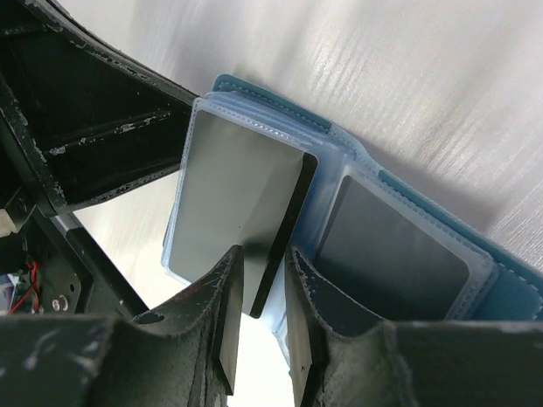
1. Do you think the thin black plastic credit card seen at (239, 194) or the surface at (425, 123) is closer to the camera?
The surface at (425, 123).
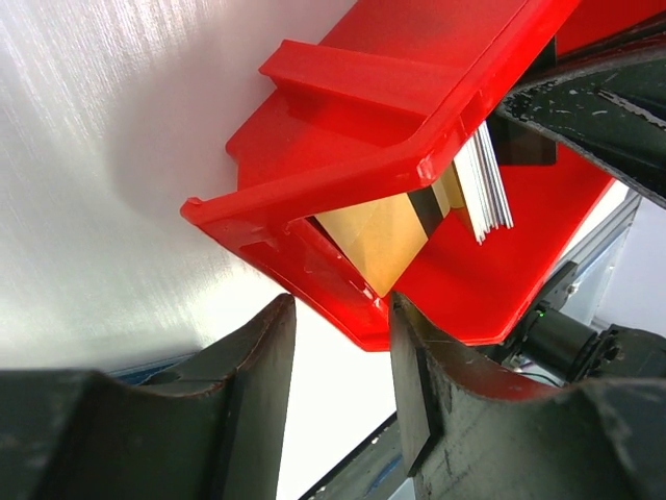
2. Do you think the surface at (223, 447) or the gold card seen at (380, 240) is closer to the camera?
The surface at (223, 447).
